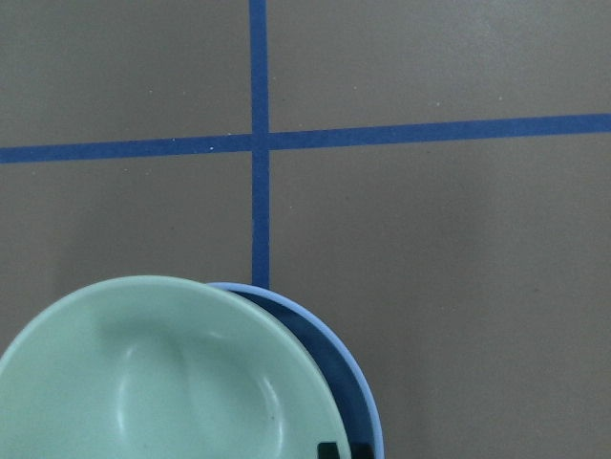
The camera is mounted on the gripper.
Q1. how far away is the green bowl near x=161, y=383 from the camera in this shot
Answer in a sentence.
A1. The camera is separated from the green bowl near x=161, y=383 by 19.9 centimeters.

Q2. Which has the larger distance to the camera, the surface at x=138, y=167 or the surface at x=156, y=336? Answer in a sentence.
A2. Given the surface at x=138, y=167 and the surface at x=156, y=336, the farther one from the lens is the surface at x=138, y=167.

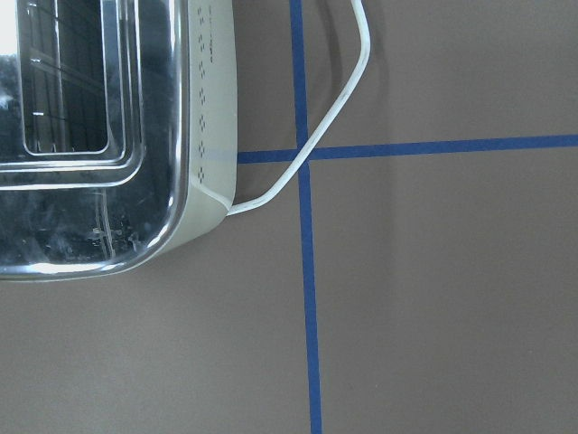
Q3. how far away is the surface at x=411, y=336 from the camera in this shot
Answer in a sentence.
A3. The camera is separated from the surface at x=411, y=336 by 36.8 centimeters.

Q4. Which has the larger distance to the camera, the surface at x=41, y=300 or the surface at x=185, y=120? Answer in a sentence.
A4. Given the surface at x=41, y=300 and the surface at x=185, y=120, the farther one from the lens is the surface at x=41, y=300.

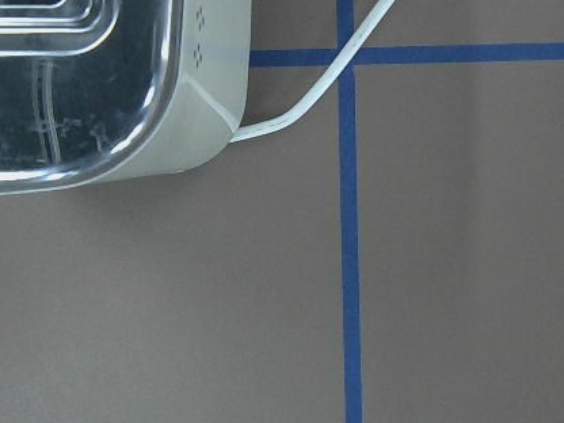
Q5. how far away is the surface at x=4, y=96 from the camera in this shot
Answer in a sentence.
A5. The camera is separated from the surface at x=4, y=96 by 19.3 centimeters.

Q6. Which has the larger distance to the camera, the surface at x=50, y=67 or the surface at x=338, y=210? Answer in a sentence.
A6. Given the surface at x=50, y=67 and the surface at x=338, y=210, the farther one from the lens is the surface at x=338, y=210.

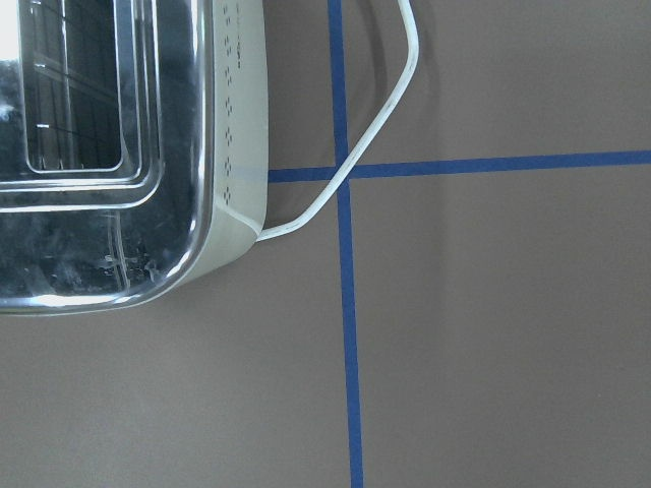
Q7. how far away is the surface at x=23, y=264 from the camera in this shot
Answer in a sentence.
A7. The camera is separated from the surface at x=23, y=264 by 18.2 centimeters.

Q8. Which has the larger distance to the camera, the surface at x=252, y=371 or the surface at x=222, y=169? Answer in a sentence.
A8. Given the surface at x=252, y=371 and the surface at x=222, y=169, the farther one from the lens is the surface at x=252, y=371.

